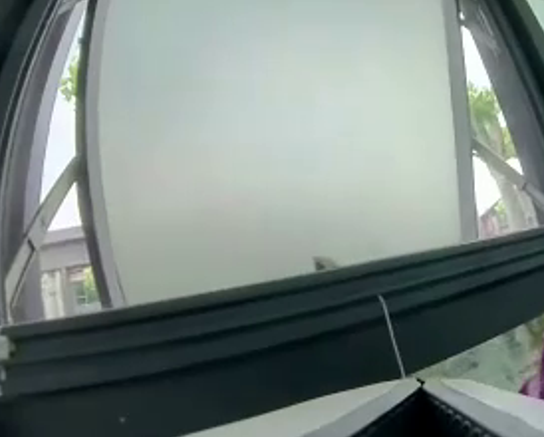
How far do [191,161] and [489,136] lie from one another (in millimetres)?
579

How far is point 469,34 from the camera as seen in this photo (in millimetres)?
515

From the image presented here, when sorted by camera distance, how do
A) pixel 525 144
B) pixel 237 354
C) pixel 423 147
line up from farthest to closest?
pixel 423 147 > pixel 525 144 > pixel 237 354

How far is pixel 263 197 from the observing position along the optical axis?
52.4cm

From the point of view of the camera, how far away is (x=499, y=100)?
0.458 m

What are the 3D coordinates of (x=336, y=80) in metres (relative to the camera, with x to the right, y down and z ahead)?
(0.106, -0.266, 0.553)

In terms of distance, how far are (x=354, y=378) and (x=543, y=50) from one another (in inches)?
25.17

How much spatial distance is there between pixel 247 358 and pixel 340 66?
1.747ft

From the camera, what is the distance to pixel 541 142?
363 mm

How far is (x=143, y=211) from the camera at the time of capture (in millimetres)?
508

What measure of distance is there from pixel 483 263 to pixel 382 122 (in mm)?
368

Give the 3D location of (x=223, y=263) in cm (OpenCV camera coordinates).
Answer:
(-7.9, 7.0, 51.1)

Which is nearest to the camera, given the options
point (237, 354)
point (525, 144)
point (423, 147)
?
point (237, 354)

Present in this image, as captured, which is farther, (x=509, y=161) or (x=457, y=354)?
(x=509, y=161)

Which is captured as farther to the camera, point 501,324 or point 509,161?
point 509,161

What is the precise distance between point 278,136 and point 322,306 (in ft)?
1.148

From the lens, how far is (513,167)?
1.472 ft

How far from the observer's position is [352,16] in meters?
0.571

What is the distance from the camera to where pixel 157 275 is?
50.2 centimetres

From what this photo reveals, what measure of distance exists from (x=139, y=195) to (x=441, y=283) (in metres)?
0.461

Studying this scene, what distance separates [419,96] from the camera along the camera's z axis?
565mm

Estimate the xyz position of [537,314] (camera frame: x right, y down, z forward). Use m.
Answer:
(0.336, 0.133, 0.275)

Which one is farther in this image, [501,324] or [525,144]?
[525,144]
